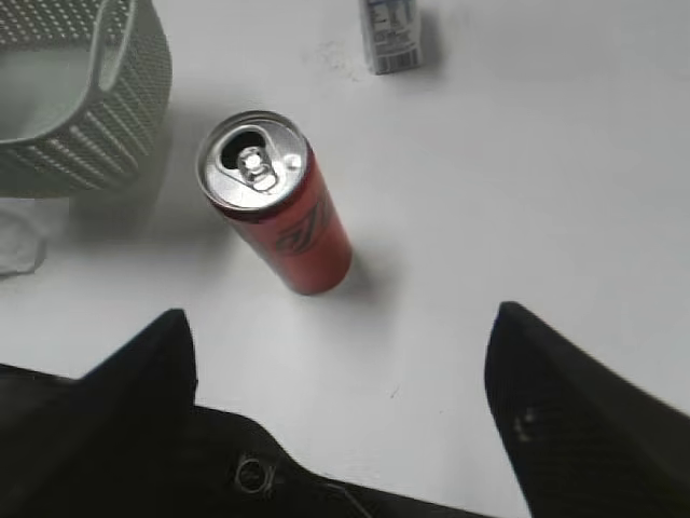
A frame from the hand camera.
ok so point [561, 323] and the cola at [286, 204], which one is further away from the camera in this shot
point [561, 323]
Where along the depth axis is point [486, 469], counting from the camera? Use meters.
0.321m
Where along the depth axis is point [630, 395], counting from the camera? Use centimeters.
8.3cm
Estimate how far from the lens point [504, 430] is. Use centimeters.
11.3cm
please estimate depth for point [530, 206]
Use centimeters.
38.0cm
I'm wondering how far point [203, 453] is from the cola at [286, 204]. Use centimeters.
19.3cm
